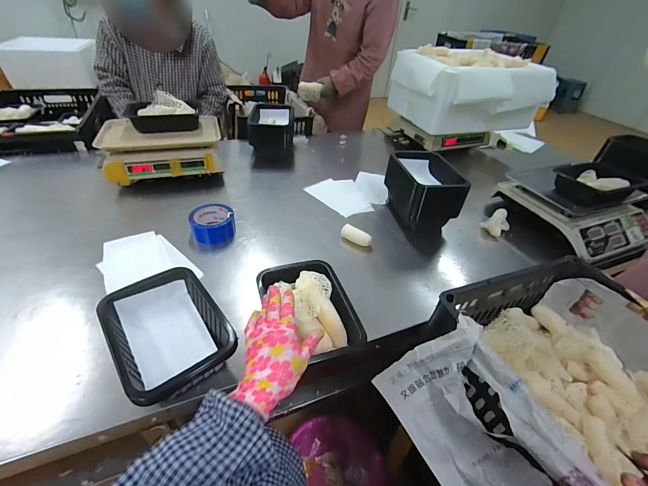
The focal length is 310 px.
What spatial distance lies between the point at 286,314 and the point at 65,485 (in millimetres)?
495

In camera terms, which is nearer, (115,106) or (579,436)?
(579,436)

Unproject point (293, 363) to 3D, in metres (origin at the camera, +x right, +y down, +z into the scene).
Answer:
(-0.040, 0.157, 0.396)

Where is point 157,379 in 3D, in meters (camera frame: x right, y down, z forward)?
(-0.250, 0.204, 0.457)

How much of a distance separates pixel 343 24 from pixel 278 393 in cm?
148.2

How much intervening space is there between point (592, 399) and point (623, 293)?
204 mm

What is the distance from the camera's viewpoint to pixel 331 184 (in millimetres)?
1024

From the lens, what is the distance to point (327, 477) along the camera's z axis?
0.853m

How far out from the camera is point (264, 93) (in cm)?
168.2

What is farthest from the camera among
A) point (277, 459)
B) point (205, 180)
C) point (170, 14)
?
point (170, 14)

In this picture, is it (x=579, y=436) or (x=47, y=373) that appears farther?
(x=47, y=373)

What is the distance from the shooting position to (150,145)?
2.943 ft

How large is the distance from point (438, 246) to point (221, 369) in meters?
0.607

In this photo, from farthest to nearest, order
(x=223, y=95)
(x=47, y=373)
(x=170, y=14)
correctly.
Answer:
(x=223, y=95)
(x=170, y=14)
(x=47, y=373)

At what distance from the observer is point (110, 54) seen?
3.936ft

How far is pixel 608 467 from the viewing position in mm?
471

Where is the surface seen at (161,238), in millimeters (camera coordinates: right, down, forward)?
(-396, -10, 741)

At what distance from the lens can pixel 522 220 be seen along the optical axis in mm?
916

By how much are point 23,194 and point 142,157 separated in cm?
36.0

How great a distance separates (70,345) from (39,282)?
15.8 centimetres

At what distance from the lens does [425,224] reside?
33.29 inches

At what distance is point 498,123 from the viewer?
118.6 cm

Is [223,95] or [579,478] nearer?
[579,478]
